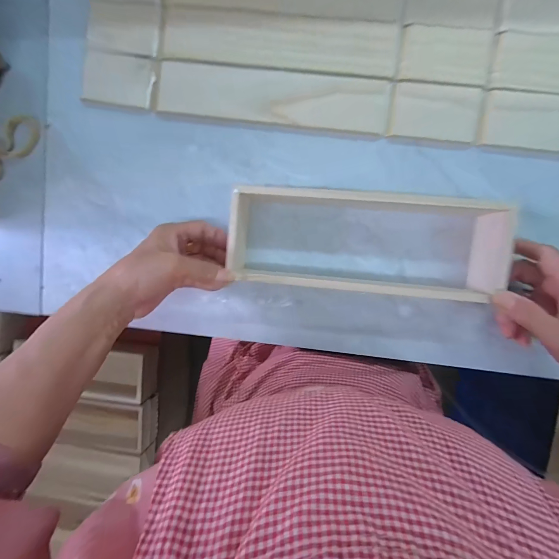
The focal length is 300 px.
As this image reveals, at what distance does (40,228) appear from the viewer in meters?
0.394

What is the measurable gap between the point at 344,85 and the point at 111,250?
1.155ft

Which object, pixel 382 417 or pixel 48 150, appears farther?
pixel 48 150

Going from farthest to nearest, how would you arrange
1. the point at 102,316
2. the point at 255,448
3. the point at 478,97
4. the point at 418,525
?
the point at 478,97
the point at 102,316
the point at 255,448
the point at 418,525

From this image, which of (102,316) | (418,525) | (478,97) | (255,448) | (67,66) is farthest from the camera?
(67,66)

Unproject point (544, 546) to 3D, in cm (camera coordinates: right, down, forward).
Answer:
(13.0, 13.1, 14.5)

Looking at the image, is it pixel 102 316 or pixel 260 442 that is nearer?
pixel 260 442

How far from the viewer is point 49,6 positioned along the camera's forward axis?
375mm

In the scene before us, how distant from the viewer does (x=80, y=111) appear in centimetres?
37.6

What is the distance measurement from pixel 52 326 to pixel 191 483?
7.02 inches

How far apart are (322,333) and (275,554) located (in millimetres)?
264

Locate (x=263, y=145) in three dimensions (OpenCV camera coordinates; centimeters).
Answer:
(-2.0, -16.5, 36.2)

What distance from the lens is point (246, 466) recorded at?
167 millimetres

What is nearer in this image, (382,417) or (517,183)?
(382,417)

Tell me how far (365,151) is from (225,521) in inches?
14.20

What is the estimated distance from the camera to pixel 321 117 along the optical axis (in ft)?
1.149

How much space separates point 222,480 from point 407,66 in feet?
1.390

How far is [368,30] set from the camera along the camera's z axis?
0.331m

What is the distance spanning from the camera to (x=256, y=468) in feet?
0.541

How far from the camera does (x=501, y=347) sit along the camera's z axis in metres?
0.350

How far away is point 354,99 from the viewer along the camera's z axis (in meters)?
0.340

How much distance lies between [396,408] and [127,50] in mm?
475

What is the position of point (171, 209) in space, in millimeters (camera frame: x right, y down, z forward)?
(-135, -87, 369)
